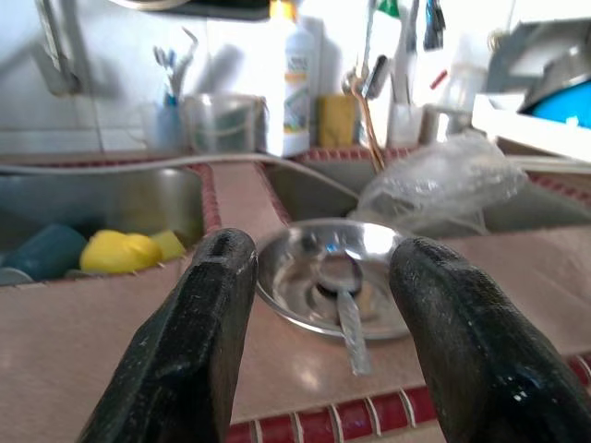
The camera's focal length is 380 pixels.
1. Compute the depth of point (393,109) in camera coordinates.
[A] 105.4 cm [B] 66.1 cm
B
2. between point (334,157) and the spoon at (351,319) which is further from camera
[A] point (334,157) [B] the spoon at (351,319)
A
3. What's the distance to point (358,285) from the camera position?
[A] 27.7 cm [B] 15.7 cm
A
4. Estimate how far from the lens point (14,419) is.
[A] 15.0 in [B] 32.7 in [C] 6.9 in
C
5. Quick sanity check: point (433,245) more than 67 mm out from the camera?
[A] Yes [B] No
A
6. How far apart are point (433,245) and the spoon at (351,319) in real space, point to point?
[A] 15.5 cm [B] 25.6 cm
A
